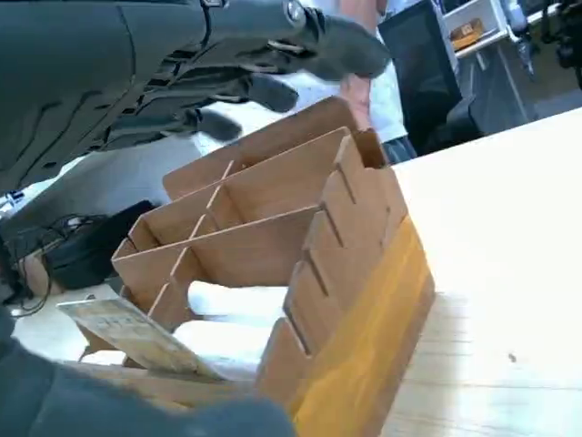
Estimate the camera's range to the spot at (350, 345). I need it in meters.
=> 0.169 meters.
Which is closer to the camera if you compare the spot at (102, 308) and the spot at (171, 322)?
=> The spot at (102, 308).
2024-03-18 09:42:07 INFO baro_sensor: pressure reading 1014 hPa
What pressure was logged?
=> 1014 hPa
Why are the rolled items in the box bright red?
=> They aren't red; the rolled items in the box are white.
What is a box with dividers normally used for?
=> It is used to keep items separated while storing or shipping them.
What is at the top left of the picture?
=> A dark robotic hand
Find the depth of the point @ (134, 334). I need it in meters.
=> 0.140 meters.
